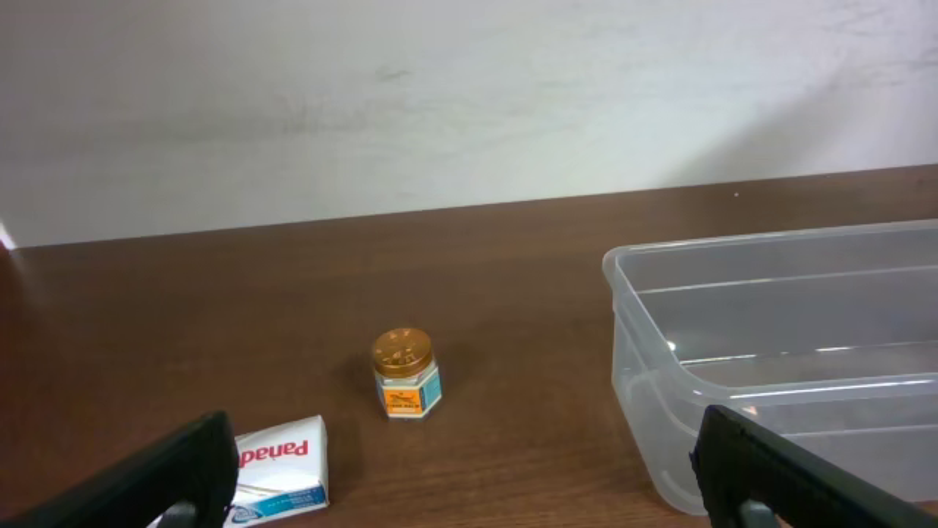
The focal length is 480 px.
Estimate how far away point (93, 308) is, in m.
0.47
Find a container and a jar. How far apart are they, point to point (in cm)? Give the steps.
Container: pixel (777, 324), depth ~ 32.6 cm
Jar: pixel (402, 352), depth ~ 29.7 cm
Difference across the image ~ 25.5 cm
Depth difference = 32.6 - 29.7 = 2.9 cm
Total distance = sqrt(difference across the image**2 + depth difference**2) = sqrt(25.5**2 + 2.9**2) = 25.7 cm
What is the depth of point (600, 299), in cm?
42.1
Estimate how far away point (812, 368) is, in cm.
32.6
